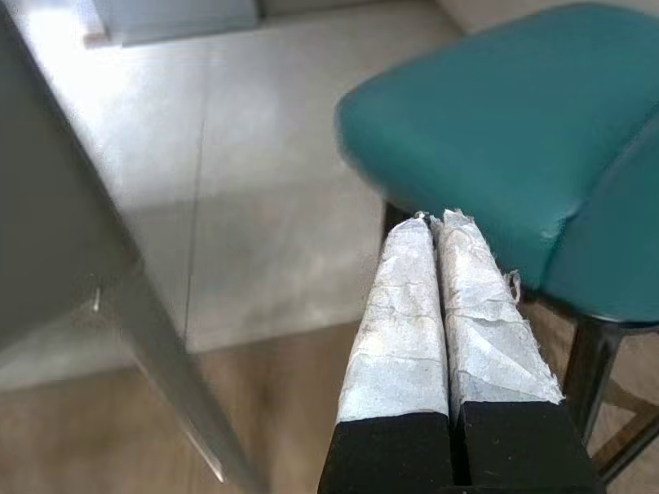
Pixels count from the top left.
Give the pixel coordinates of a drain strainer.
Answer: I can't tell, because I don't see any drain strainer.
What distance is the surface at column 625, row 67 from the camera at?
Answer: 0.503 meters
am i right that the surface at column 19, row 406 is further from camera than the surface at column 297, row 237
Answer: No
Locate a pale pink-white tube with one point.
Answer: There isn't a pale pink-white tube in this view.
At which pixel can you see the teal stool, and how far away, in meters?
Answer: column 595, row 141, 0.418 meters
